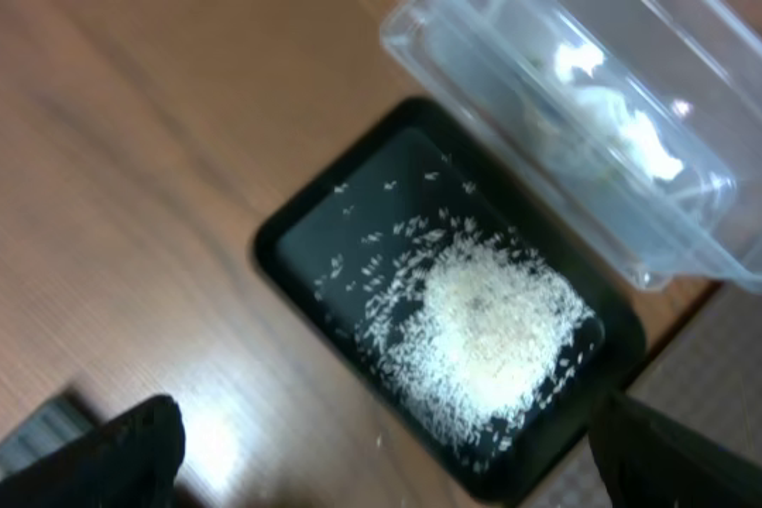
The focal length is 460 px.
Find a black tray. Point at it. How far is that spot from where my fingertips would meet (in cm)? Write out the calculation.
Where the fingertips would meet: pixel (378, 417), depth ~ 9.5 cm
Black tray: pixel (418, 146), depth ~ 38.6 cm
Forward = object depth - fingertip depth = 38.6 - 9.5 = 29.1 cm
Right of the fingertips ~ 3.0 cm
Down from the fingertips ~ -12.5 cm
Total distance = sqrt(forward**2 + right**2 + down**2) = sqrt(29.1**2 + 3.0**2 + (-12.5)**2) = 31.8 cm
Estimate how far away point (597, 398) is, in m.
0.378
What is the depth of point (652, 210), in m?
0.313
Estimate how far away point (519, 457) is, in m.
0.368
